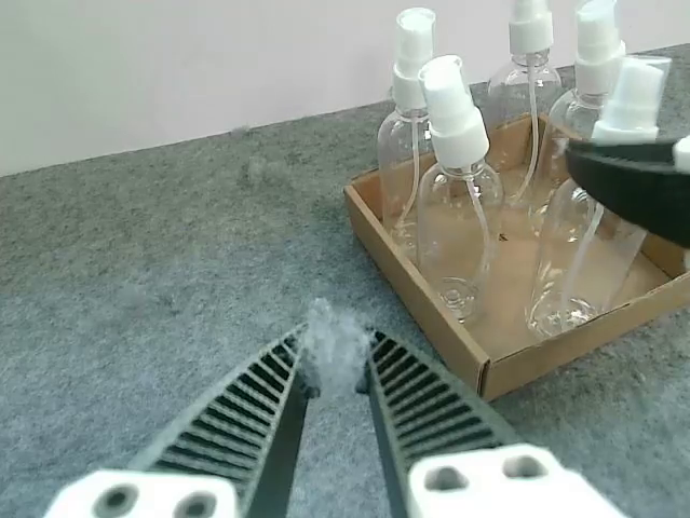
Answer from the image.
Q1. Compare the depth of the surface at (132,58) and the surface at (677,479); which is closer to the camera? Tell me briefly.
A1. The surface at (677,479) is closer to the camera.

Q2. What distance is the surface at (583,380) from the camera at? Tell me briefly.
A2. The camera is 25.1 cm from the surface at (583,380).

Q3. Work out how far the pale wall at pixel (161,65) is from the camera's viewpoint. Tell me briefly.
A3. Roughly 40.6 cm from the viewpoint.

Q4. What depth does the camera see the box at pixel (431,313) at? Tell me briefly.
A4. The box at pixel (431,313) sits about 25.2 cm away.

